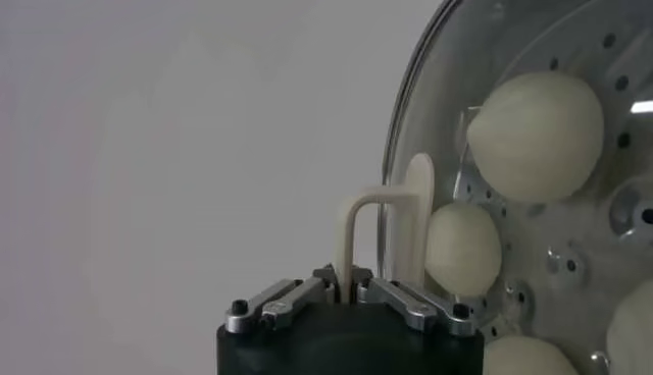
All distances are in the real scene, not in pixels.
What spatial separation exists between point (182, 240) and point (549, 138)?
0.50 metres

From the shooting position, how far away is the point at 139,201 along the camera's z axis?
501 mm

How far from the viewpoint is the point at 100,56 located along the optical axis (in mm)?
463

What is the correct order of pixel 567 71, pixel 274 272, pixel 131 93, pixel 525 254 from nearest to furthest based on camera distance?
pixel 567 71, pixel 525 254, pixel 131 93, pixel 274 272

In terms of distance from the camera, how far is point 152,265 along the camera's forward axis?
519mm

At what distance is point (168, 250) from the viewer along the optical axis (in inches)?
20.42

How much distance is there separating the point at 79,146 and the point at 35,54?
0.13 metres

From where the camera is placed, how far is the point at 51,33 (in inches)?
17.75

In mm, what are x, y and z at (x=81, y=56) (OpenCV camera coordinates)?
(-342, -183, 460)

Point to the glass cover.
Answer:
(409, 122)

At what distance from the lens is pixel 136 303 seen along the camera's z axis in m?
0.52

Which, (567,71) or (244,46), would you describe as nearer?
(567,71)

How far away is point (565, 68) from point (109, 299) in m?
0.63

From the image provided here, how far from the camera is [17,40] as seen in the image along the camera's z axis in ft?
1.47

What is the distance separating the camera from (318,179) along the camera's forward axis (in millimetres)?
532

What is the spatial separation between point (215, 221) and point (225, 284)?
0.347ft

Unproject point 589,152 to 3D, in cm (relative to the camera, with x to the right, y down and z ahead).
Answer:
(13.7, -1.9, 17.4)

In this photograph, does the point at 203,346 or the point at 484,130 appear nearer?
the point at 484,130
